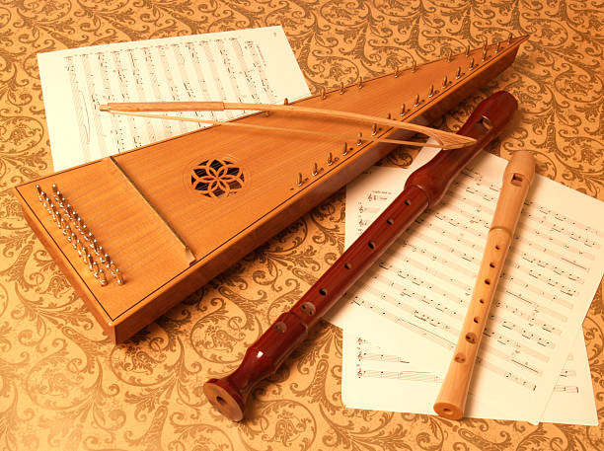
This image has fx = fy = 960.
- How wide is the sheet music near (450,270) from the gripper's point of view?
(A) 95.0 cm (B) 44.3 cm (C) 20.7 cm
- C
- What is the maximum extent of the wooden bow stick near (140,108)?
(A) 21.4 cm (B) 54.3 cm (C) 34.1 cm
- C
- Guess how far the dark wood recorder near (357,257) is from the lens.
(A) 243.7 cm (B) 82.3 cm (C) 141.6 cm (D) 419.2 cm
- B
